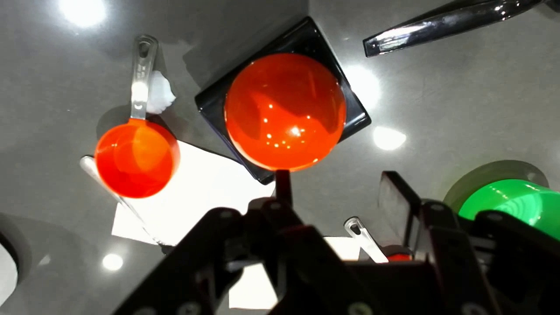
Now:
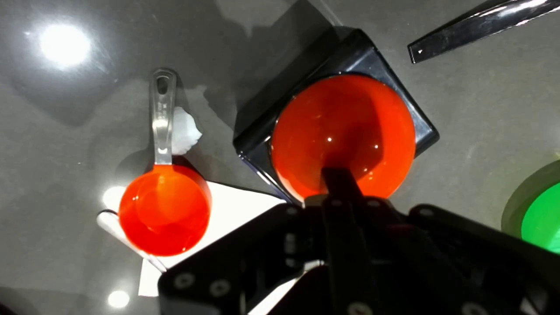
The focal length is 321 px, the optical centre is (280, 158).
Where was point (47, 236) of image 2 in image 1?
[37, 171]
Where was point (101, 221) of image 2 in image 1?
[84, 164]
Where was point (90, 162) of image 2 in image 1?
[78, 110]
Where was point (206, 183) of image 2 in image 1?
[177, 142]
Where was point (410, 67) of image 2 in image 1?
[364, 59]
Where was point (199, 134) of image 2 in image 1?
[174, 97]
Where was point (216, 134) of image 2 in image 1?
[189, 99]
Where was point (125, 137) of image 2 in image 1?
[110, 92]
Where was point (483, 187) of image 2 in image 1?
[424, 178]
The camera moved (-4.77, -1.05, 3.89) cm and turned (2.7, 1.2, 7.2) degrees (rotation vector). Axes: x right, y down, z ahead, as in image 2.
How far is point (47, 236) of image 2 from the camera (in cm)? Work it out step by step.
Same point in image 1: (37, 171)
Lens distortion: small
Without the rotation = (37, 171) rotated by (-2.7, -1.2, -7.2) degrees = (30, 218)
Disparity in y = 218 − 236 = -18 px
Pixels from centre = 218 − 158 = 60 px
Depth = (focal length × move down − pixels from centre × move ahead) ÷ disparity = (321 × (-1.05) − 60 × 3.89) ÷ (-18) = (-337.05 − 233.4) ÷ (-18) = -570.45 ÷ (-18) = 31.7 cm
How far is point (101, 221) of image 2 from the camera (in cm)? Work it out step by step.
Same point in image 1: (84, 164)
Lens distortion: small
Without the rotation = (84, 164) rotated by (-2.7, -1.2, -7.2) degrees = (77, 205)
Disparity in x = 77 − 101 = -24 px
Pixels from centre = 77 − 280 = -203 px
Depth = (focal length × move right − pixels from centre × move ahead) ÷ disparity = (321 × (-4.77) − (-203) × 3.89) ÷ (-24) = (-1531.17 − (-789.67)) ÷ (-24) = -741.5 ÷ (-24) = 30.9 cm
